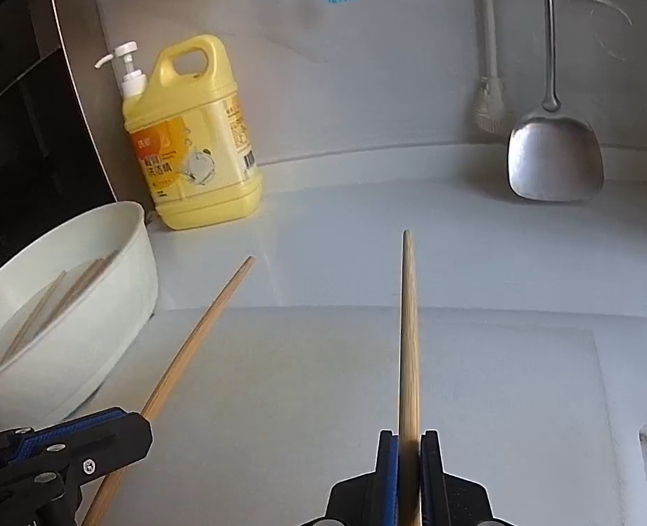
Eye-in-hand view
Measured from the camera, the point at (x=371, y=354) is 24.9 cm away.
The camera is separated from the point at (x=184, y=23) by 46.7 cm.
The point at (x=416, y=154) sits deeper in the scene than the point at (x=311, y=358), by 21.9 cm.
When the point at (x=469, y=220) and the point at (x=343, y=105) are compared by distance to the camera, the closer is the point at (x=469, y=220).
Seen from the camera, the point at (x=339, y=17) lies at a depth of 42.7 cm.
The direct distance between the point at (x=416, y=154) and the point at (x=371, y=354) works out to 29.9 cm.
